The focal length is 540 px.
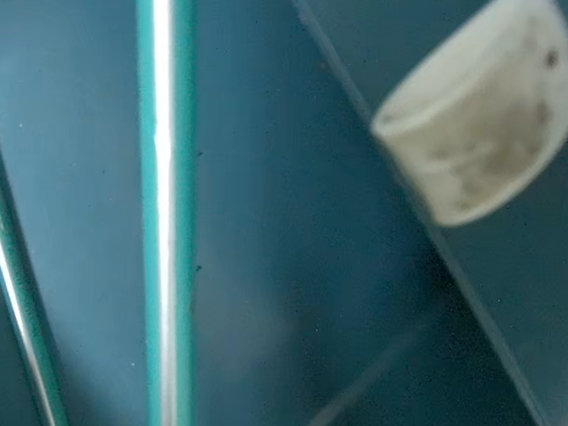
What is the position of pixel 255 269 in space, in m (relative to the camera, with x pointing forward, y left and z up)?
(0.172, 0.010, -0.016)

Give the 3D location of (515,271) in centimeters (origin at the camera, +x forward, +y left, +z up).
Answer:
(9.8, -3.6, -0.9)

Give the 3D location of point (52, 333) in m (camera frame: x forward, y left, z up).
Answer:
(0.146, 0.067, -0.033)

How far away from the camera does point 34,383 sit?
5.59 inches

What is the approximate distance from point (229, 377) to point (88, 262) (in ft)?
0.184

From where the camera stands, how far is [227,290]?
0.168 metres

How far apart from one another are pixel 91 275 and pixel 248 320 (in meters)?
0.051

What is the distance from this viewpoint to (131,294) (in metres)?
0.156

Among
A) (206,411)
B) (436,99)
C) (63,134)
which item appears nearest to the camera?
(436,99)

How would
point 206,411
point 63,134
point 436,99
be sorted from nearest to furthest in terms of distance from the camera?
point 436,99 → point 63,134 → point 206,411

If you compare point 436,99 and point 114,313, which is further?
point 114,313

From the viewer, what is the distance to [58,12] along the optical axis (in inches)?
5.68

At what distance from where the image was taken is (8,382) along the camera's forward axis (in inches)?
5.58

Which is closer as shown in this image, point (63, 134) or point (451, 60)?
point (451, 60)

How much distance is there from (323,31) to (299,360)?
0.111m

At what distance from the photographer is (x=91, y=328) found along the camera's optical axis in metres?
0.151

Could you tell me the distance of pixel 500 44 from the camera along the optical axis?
0.208 feet

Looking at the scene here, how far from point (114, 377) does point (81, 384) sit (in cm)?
1.0

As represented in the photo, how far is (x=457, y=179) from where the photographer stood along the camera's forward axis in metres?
0.063

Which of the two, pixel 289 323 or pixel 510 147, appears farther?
pixel 289 323

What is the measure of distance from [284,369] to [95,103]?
98mm

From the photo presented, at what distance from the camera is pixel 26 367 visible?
0.465 feet
